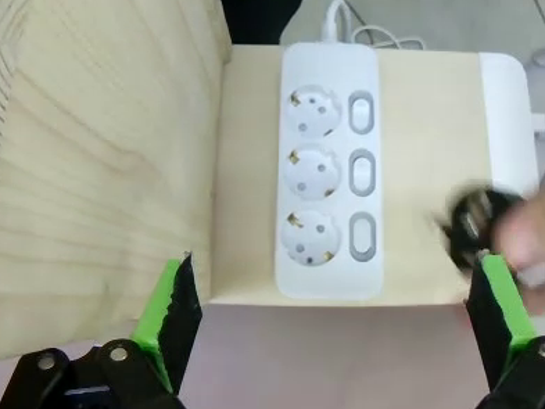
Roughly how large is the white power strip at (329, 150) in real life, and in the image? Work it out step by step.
Physical size ≈ 17.8 cm
Edges: (329, 43), (329, 298)
Size in pixels = 298 - 43 = 255 px
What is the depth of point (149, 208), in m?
0.206
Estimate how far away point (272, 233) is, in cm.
35.5
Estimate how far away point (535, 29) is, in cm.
155.1
